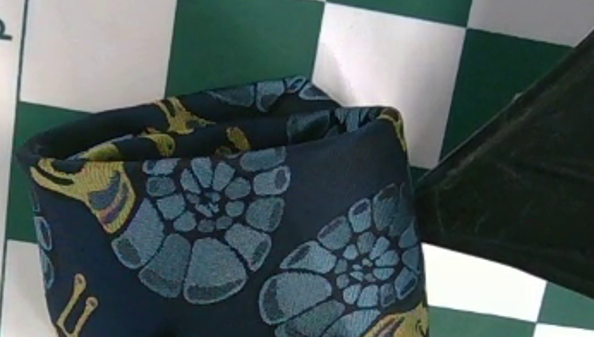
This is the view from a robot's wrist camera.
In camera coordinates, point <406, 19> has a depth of 7.7 inches.
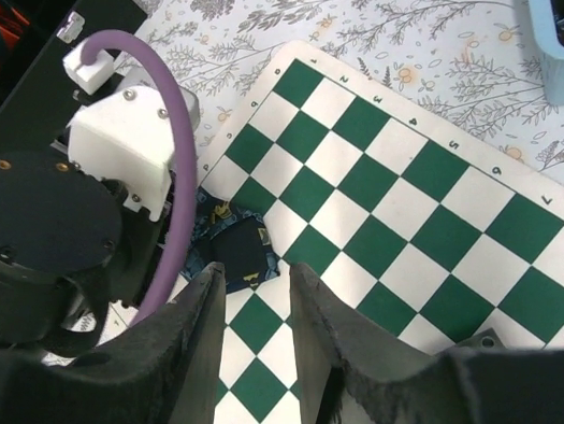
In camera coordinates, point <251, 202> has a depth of 16.4 inches.
